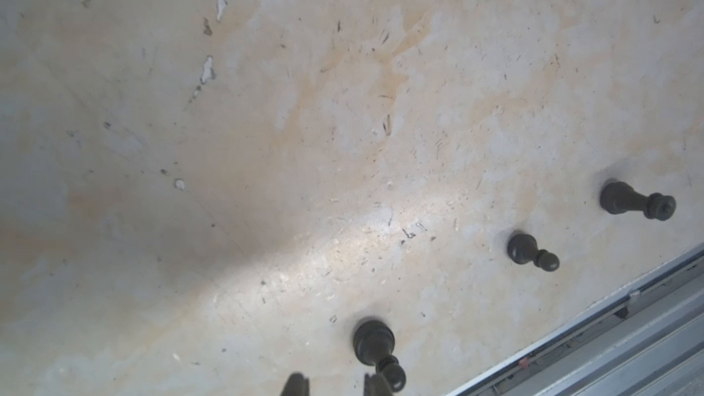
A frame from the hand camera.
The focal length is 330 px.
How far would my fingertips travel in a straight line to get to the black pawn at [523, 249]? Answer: Approx. 0.128 meters.
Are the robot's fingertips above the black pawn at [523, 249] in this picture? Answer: No.
